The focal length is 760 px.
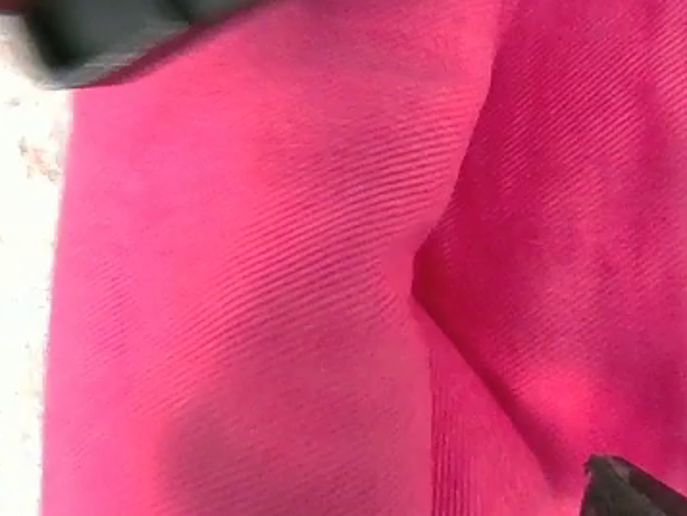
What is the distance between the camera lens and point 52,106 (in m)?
0.216

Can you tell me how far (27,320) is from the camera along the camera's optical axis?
0.216m

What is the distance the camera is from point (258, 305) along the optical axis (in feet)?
0.394

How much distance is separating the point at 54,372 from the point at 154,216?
1.51 inches

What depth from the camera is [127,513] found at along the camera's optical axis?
4.92 inches

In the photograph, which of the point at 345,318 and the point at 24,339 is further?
the point at 24,339

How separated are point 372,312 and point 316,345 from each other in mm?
11

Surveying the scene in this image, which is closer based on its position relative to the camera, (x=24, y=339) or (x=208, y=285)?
(x=208, y=285)

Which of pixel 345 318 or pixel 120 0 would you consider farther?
pixel 345 318

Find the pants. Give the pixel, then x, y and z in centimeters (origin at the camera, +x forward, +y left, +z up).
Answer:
(303, 399), at (12.0, 0.7, -2.2)

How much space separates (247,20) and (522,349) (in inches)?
3.39

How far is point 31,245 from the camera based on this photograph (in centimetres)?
21.7

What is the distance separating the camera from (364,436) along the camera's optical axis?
4.81 inches

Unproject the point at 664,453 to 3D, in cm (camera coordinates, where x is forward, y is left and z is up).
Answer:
(15.6, -6.3, -3.8)

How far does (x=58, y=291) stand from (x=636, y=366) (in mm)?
115

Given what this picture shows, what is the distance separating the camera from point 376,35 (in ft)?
0.414

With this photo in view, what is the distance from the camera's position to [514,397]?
0.160 meters

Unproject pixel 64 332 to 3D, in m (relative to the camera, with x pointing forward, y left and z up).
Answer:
(0.140, 0.053, -0.014)
